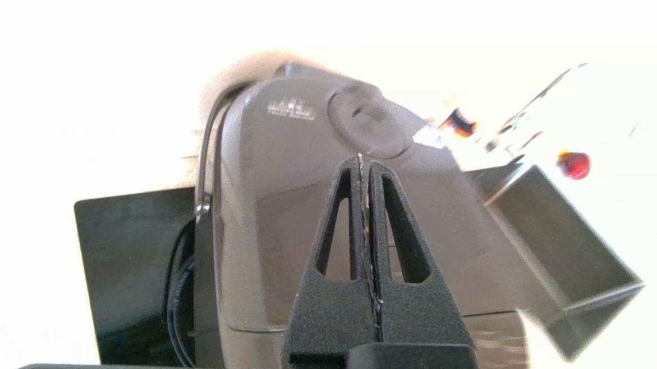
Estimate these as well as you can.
Input: What's the distance from my viewpoint to point [23, 306]? Round it.
Output: 14 in
Input: what depth is point [300, 216] at
Round it.
Output: 13 in
Input: Work out how far point [95, 8] is from the camera's viewpoint. Round it.
Output: 14 in
Input: In this picture, how far from the camera is point [326, 117]? Round it.
Output: 15 in
